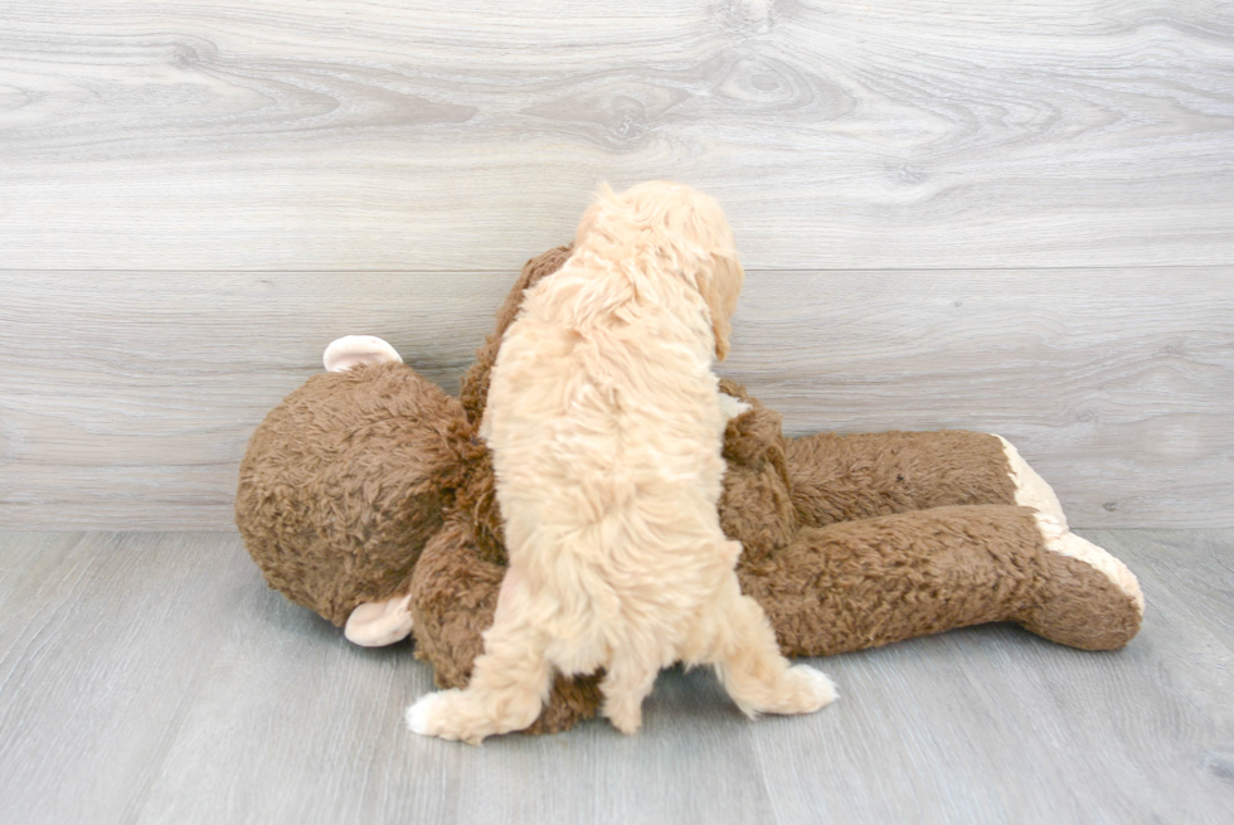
The puppy near (618, 480) sits 67.6 cm from the camera.
Measured from the camera, the brown teddy bear near (790, 505) is 83.2 cm away.
Between pixel (853, 212) and pixel (625, 466), the object deeper in the scene is pixel (853, 212).
Measured from the camera, pixel (1183, 440) is 96.3 cm away.
